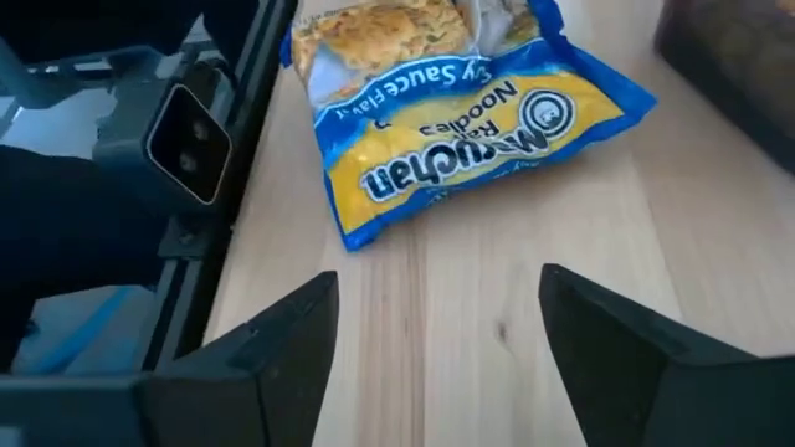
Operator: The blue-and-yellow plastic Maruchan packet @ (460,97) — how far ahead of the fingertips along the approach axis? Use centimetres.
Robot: Still 8.9cm.
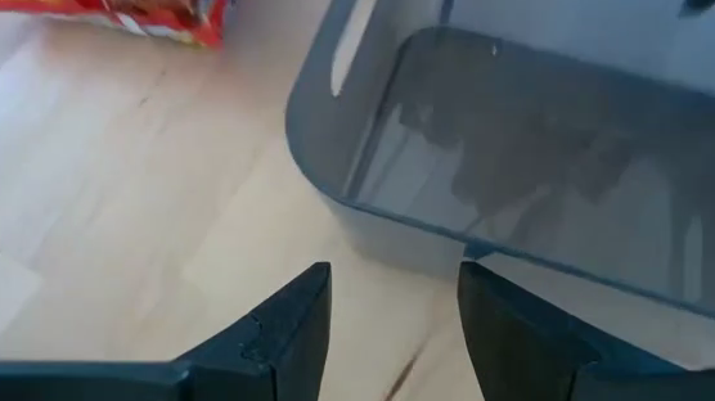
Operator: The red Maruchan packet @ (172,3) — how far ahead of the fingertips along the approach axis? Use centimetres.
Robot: Still 9.9cm.
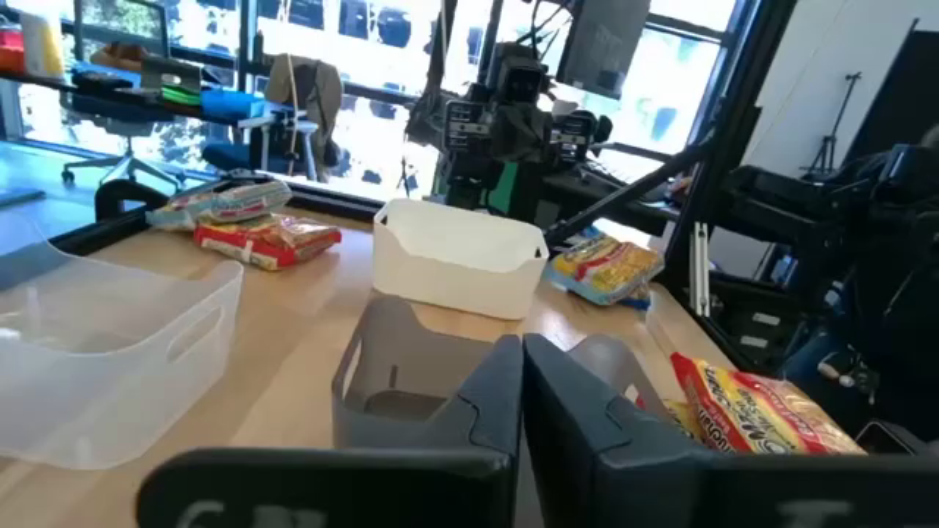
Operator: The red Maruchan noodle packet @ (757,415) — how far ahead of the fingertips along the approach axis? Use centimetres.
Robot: Still 18.8cm.
